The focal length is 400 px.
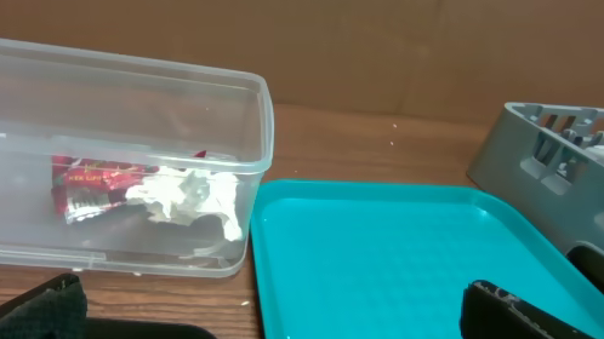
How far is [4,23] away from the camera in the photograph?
49.3 centimetres

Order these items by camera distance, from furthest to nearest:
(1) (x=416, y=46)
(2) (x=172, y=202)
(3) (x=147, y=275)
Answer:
1. (1) (x=416, y=46)
2. (3) (x=147, y=275)
3. (2) (x=172, y=202)

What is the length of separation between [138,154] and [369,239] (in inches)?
9.07

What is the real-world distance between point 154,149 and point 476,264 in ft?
1.143

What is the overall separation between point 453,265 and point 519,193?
0.167 meters

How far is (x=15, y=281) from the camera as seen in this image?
26.2cm

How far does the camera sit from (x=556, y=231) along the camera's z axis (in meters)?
0.434

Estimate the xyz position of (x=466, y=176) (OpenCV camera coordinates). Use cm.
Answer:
(21.7, 0.8, 53.9)

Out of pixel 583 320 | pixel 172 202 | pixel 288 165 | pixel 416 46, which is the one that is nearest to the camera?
pixel 172 202

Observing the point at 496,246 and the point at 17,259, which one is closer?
the point at 17,259

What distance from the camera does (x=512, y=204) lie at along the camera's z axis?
487 millimetres

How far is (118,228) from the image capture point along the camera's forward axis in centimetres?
27.9

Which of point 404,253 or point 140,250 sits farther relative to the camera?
point 404,253

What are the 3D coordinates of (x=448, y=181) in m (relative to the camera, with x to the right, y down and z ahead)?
(0.185, 0.014, 0.517)

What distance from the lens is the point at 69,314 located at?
86mm

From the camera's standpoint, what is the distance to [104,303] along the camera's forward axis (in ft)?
0.867

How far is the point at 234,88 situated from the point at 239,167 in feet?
0.545

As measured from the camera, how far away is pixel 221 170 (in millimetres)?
254

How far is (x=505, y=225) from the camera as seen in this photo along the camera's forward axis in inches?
17.64

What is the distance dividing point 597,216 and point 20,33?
2.352ft

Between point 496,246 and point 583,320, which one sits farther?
point 496,246

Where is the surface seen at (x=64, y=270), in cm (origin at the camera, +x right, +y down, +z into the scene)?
(-17.4, 7.4, 27.8)

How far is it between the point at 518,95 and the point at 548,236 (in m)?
0.336
